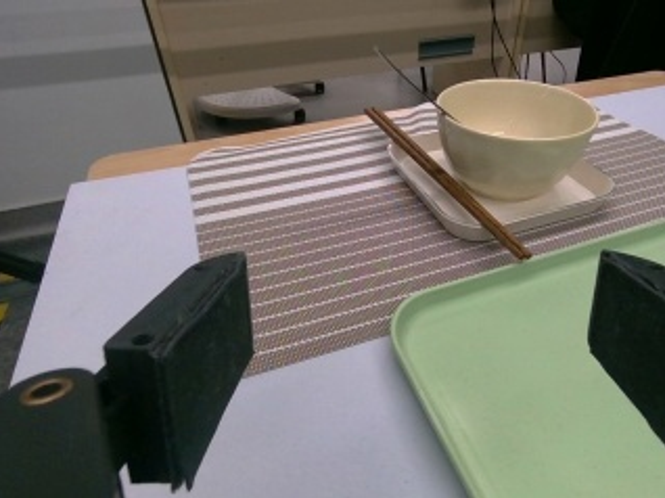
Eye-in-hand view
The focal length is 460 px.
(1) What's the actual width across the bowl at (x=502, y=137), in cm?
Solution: Looks like 10.1 centimetres.
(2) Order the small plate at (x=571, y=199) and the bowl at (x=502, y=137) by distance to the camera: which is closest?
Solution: The bowl is closer to the camera.
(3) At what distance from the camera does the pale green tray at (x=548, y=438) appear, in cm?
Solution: It's 20.8 centimetres away.
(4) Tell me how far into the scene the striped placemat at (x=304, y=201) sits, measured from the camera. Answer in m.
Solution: Close to 0.366 metres.
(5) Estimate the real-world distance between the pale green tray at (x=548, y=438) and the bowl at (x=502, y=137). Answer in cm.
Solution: About 18.8 centimetres, straight-line.
